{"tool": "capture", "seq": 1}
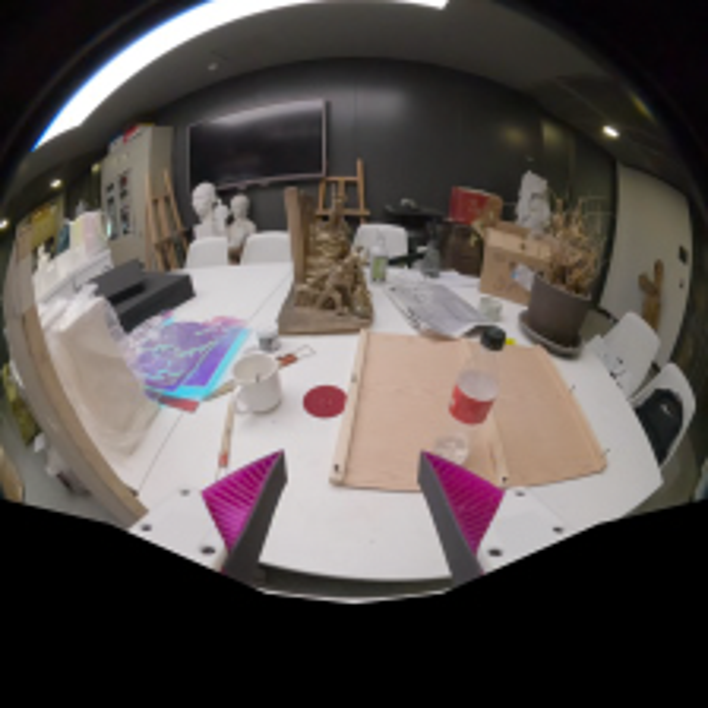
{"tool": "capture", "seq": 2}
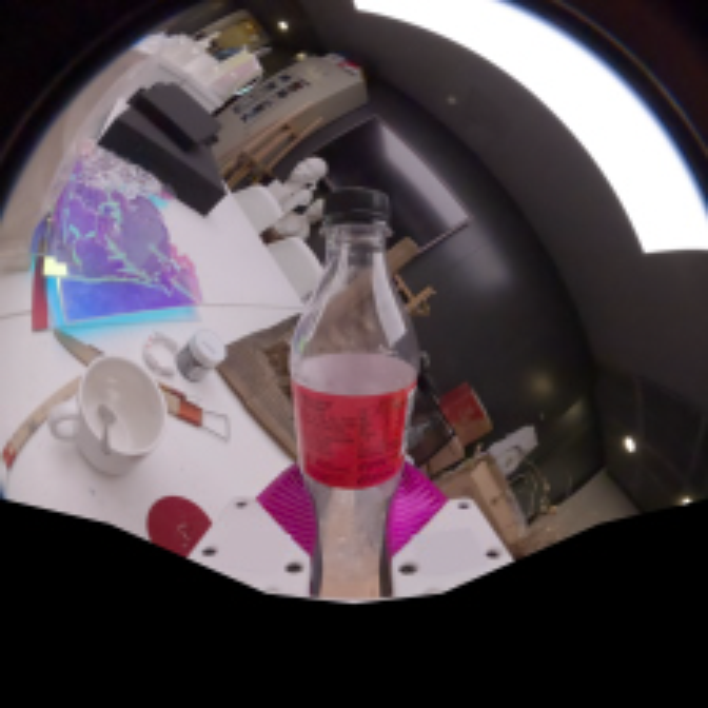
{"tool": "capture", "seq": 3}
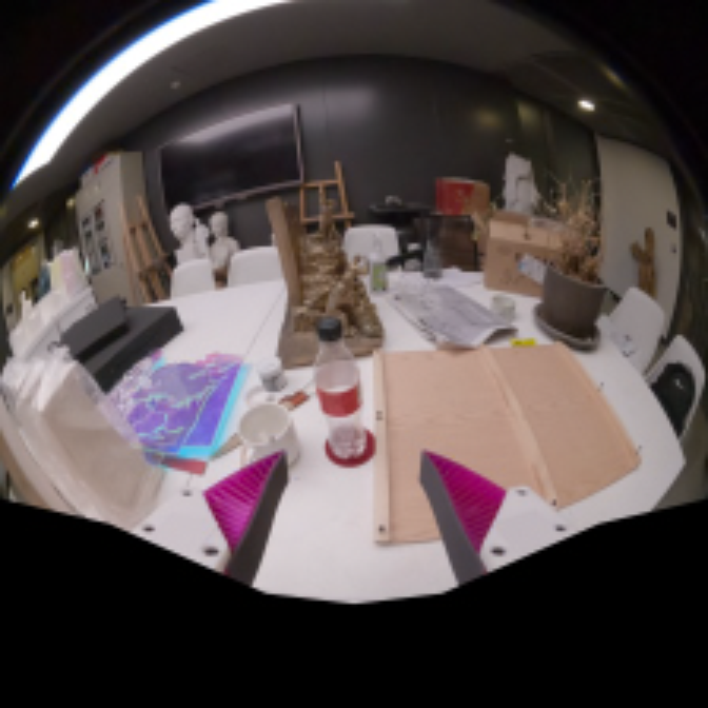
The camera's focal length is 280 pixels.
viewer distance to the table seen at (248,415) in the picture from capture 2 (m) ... 0.42
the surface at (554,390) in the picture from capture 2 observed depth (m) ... 2.39
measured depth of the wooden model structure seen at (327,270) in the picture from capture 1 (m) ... 0.80
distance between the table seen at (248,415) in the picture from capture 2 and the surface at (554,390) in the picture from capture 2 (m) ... 3.07
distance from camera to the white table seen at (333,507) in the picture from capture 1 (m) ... 0.36
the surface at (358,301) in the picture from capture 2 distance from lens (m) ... 0.09
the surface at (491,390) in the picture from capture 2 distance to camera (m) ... 2.43
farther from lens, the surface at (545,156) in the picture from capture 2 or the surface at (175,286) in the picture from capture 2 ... surface at (545,156) in the picture from capture 2
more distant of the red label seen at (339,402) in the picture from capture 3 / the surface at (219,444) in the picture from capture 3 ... surface at (219,444) in the picture from capture 3
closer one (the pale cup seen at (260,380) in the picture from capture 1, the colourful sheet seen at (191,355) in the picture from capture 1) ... pale cup
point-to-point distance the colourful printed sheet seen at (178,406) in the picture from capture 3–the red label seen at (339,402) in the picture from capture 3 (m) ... 0.41
